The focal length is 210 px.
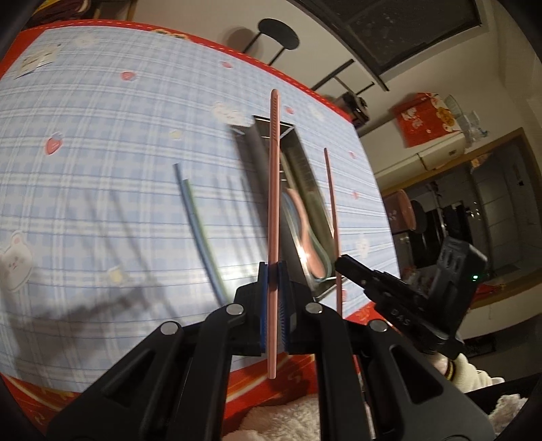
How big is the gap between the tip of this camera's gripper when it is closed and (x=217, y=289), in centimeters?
12.0

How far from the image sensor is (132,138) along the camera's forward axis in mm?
204

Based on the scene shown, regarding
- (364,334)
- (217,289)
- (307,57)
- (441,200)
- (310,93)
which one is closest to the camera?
(364,334)

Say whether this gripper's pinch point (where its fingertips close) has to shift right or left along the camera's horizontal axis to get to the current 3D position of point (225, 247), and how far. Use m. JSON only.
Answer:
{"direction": "left", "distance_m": 0.055}

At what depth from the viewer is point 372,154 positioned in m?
1.80

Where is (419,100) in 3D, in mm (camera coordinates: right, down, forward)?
(1376, -1090, 1341)

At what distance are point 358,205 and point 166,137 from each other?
46.4 cm

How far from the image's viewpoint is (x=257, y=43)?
93.1cm

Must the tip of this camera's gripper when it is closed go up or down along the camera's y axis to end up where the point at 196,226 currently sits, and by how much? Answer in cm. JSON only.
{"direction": "up", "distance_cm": 2.5}

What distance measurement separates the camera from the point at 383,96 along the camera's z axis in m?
1.49

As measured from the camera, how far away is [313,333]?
71 millimetres

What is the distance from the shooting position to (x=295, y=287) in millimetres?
100

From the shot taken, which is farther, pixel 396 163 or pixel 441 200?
pixel 441 200

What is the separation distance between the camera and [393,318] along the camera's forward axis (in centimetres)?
14.0

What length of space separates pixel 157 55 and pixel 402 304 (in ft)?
1.68

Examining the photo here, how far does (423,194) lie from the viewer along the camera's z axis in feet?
9.30

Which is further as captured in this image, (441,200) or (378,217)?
(441,200)

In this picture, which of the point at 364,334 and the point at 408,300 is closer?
the point at 364,334

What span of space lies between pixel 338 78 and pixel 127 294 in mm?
1750

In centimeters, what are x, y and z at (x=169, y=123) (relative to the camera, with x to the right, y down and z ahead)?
(-14.1, -13.0, 24.3)

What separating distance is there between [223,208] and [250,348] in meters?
0.21

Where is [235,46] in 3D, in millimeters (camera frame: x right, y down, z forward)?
(-216, -1027, 934)

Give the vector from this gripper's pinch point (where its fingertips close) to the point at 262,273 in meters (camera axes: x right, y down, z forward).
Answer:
(-0.004, -0.004, -0.018)

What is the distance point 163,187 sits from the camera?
21.7cm

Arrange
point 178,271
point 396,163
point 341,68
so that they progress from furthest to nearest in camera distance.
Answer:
1. point 396,163
2. point 341,68
3. point 178,271

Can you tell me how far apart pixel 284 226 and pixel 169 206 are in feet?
0.49

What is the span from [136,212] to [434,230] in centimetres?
382.3
